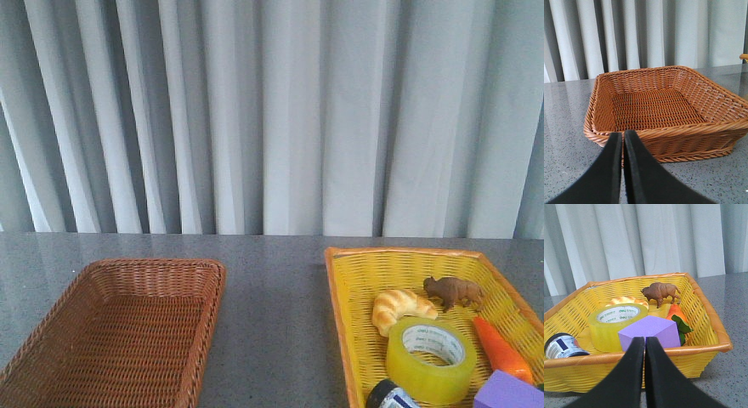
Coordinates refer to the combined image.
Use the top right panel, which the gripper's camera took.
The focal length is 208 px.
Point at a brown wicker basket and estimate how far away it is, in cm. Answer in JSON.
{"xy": [740, 114], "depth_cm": 30.8}
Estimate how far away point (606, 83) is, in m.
0.54
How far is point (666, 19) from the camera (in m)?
0.74
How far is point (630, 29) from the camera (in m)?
0.73
